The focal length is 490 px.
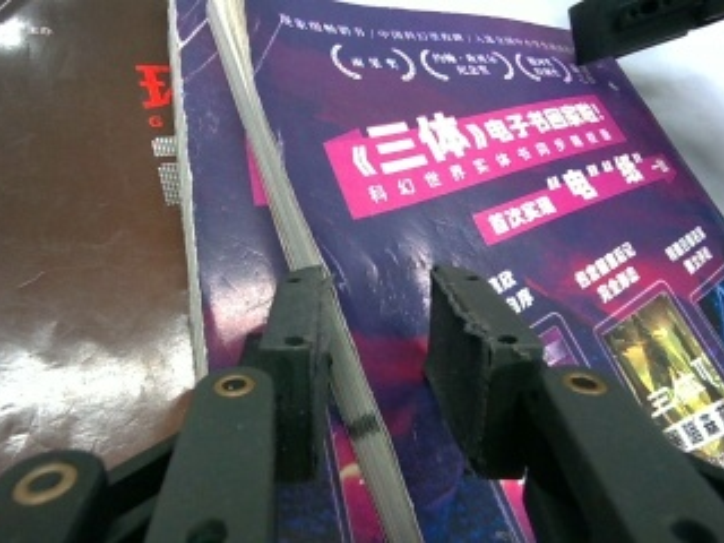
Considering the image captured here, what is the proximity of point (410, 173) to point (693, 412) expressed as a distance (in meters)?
0.102

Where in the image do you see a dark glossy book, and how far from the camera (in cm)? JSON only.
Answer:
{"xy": [5, 227], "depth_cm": 10.6}

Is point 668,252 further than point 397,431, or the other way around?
point 668,252

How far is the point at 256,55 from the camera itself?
0.407 feet

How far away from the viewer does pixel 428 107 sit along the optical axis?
0.502ft

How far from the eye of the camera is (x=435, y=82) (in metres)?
0.163

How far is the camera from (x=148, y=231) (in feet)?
0.392

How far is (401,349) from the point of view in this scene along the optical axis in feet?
0.323

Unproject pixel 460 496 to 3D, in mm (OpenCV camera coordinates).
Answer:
(18, 41, 90)

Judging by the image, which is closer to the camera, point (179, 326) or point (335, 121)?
point (179, 326)

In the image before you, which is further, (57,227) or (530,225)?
(530,225)

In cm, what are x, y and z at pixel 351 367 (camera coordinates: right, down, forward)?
(-0.2, 1.8, 9.3)

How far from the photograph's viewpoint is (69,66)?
13.1 centimetres

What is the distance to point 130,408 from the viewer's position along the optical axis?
0.330 ft

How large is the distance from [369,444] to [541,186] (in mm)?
104

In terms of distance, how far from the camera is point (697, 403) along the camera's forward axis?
0.140 metres

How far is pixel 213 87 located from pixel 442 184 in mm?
63

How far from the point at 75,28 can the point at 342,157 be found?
3.59 inches
